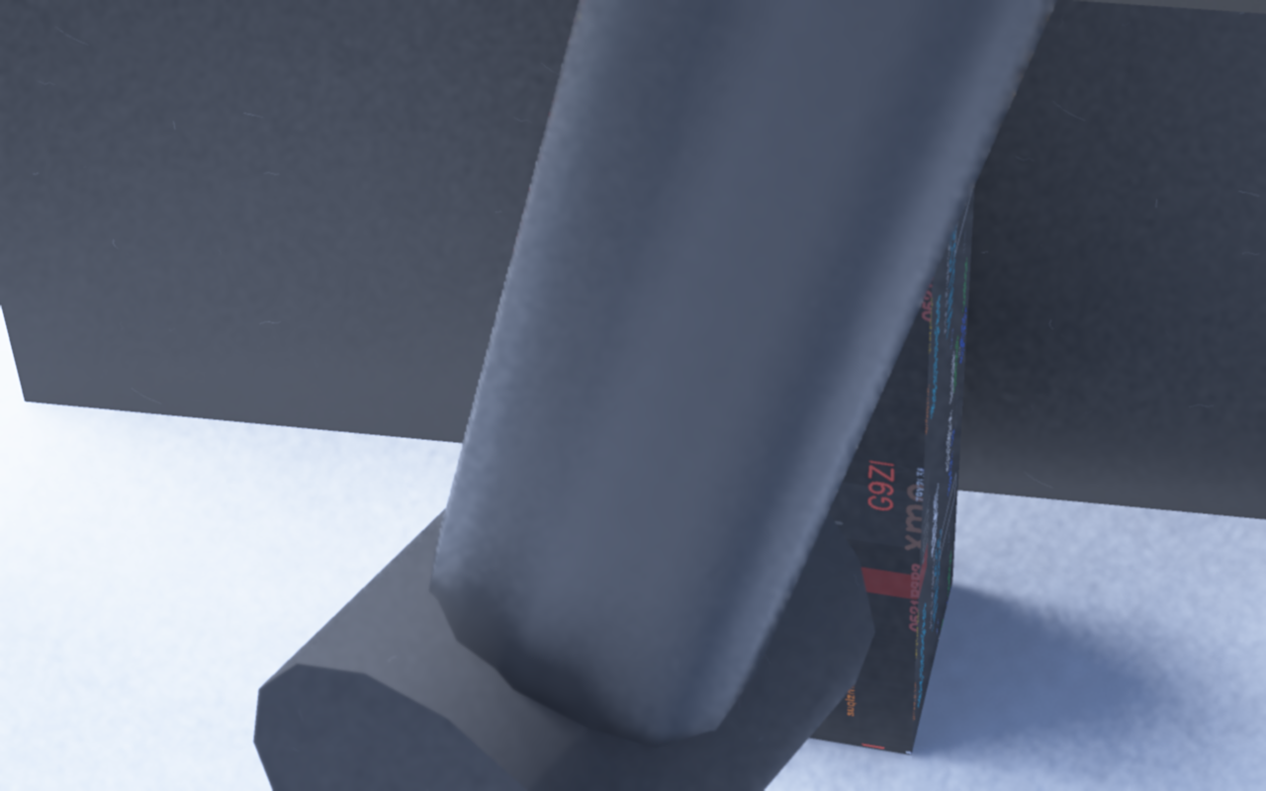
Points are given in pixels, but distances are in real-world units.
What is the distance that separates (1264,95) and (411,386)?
0.844ft

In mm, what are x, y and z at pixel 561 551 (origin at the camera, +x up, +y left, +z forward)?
(-24, 11, 441)

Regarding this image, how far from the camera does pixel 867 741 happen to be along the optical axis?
2.468 feet

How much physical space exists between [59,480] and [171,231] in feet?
0.280

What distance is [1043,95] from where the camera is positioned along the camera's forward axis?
723mm

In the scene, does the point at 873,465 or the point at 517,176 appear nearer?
the point at 873,465

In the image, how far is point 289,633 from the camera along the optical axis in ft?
2.598

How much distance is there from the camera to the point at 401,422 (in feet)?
2.762

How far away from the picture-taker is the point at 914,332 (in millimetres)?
653

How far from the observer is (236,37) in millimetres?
755

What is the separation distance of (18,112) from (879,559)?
0.870 feet

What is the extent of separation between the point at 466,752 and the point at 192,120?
345mm

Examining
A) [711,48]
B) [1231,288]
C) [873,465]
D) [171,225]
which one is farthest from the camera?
[171,225]

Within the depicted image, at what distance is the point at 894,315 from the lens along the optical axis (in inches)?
15.83

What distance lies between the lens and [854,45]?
0.348 meters

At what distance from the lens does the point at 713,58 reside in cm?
35.6

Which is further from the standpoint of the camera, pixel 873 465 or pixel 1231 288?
pixel 1231 288

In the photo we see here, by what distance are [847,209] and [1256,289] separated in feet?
1.324

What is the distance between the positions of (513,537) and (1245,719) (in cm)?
36.1

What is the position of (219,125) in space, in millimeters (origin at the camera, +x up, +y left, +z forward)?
(72, 110, 776)

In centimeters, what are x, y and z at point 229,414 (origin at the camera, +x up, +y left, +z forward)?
(-0.6, 11.8, 85.2)

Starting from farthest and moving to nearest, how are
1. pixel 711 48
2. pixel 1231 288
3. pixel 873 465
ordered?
pixel 1231 288 → pixel 873 465 → pixel 711 48
